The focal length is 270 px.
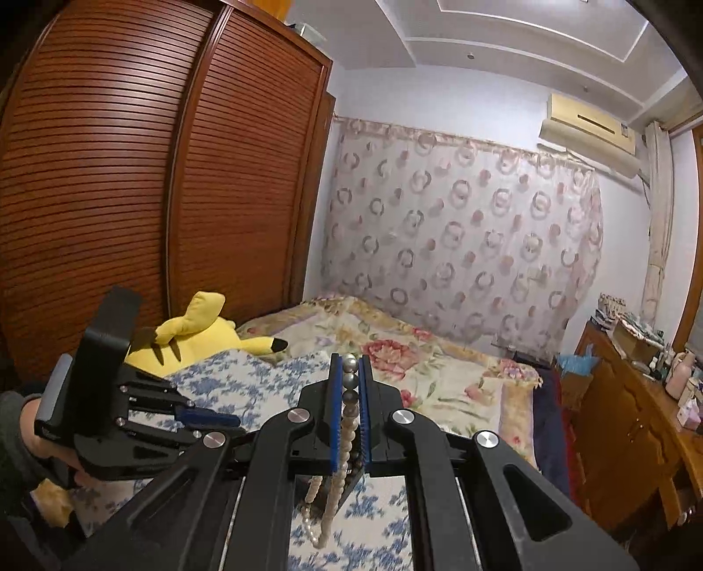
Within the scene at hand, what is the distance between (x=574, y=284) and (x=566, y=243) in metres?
0.308

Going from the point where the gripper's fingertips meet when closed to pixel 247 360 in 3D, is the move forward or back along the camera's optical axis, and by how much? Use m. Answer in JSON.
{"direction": "forward", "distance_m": 0.414}

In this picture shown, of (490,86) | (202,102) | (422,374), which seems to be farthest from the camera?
(490,86)

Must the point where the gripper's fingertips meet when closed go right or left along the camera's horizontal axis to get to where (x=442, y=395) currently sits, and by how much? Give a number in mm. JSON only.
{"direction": "right", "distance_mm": 359}

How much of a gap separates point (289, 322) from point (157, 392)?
1.052 m

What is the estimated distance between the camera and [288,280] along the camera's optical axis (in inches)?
58.71

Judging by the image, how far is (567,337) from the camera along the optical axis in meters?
1.612

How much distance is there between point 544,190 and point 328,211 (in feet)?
5.986

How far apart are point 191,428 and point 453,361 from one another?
1.243 metres

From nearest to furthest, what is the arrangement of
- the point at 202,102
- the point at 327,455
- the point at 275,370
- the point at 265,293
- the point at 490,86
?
the point at 327,455
the point at 275,370
the point at 202,102
the point at 265,293
the point at 490,86

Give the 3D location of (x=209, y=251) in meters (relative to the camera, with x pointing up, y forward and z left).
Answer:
(0.175, 0.948, 0.551)

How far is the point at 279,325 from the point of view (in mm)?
1175

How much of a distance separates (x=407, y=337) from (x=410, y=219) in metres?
1.057

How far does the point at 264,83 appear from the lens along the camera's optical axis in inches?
32.54

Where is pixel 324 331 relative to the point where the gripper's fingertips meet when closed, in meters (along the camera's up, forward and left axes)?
(-0.129, 1.132, 0.122)

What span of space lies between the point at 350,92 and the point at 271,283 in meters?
1.973

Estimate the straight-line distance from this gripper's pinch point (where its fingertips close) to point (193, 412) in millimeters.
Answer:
157

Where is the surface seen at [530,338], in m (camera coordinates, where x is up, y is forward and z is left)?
(-0.329, 1.756, -1.400)

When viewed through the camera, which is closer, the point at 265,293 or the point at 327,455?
the point at 327,455

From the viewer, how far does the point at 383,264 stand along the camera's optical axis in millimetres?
2223

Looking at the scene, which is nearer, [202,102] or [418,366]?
[202,102]

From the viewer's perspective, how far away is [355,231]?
226.8cm

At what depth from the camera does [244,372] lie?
1.654ft

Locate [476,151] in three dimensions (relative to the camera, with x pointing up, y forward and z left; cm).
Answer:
(109.5, 167.4, -95.3)

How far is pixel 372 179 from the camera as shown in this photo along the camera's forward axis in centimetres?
209.6

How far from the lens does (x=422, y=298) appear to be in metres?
2.136

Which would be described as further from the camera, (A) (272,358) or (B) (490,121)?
(B) (490,121)
